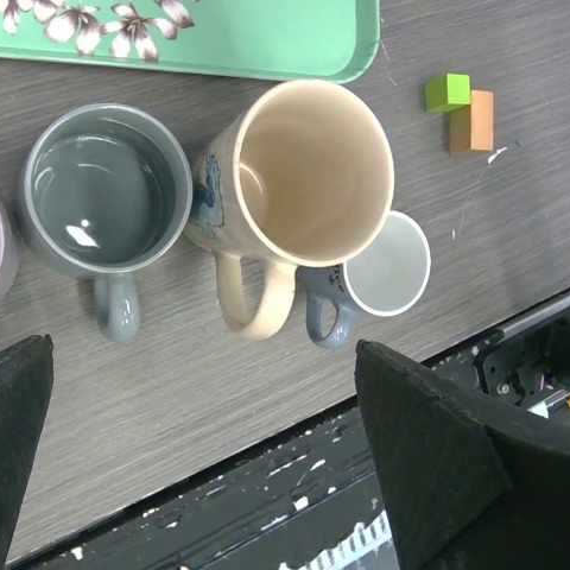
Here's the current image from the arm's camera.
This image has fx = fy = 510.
Input: Would pushing the beige mug near (293, 171) away from the grey-blue textured mug near (105, 198) send it rightward in this image?
Output: Yes
Input: If you stood facing the lens, would the beige mug near (293, 171) be on your right compared to the grey-blue textured mug near (105, 198)?
Output: No
